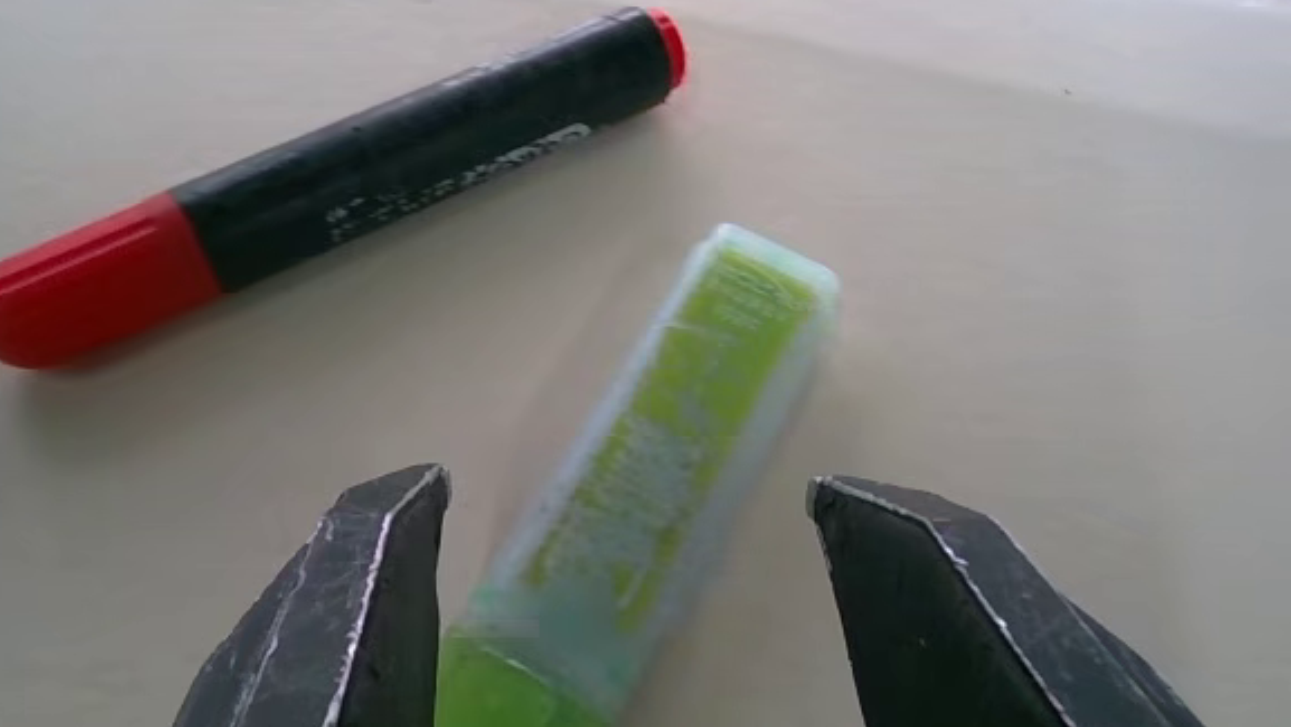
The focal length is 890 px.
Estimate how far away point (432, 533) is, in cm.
8.7
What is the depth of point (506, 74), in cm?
15.8
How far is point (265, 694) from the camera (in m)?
0.060
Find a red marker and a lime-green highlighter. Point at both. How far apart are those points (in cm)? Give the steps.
Red marker: pixel (130, 271), depth ≈ 13.7 cm
Lime-green highlighter: pixel (611, 555), depth ≈ 11.7 cm
Gap in the image plane ≈ 8.5 cm
Depth gap = 13.7 − 11.7 = 2.0 cm
Total distance = √(gap in the image plane² + depth gap²) = √(8.5² + 2.0²) = 8.7 cm
